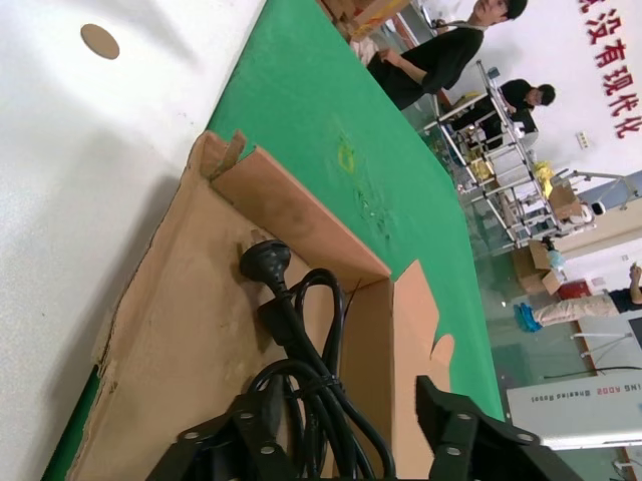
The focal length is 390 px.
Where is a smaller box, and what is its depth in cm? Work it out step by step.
Location: (536, 276)
Endpoints: (524, 246), (542, 291)
Size in pixels = sqrt((542 - 524)^2 + (291 - 246)^2) = 48 px
Physical size: about 60.4 cm
Depth = focal length * physical size / size in pixels = 390 * 60.4 / 48 = 490.8 cm
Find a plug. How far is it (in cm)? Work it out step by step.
Location: (264, 263)
Endpoints: (239, 265), (286, 269)
Size in pixels = sqrt((286 - 239)^2 + (269 - 265)^2) = 47 px
Physical size: about 3.4 cm
Depth = focal length * physical size / size in pixels = 390 * 3.4 / 47 = 28.2 cm
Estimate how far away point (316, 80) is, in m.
0.519
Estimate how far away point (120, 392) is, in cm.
19.4
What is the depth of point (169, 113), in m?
0.298
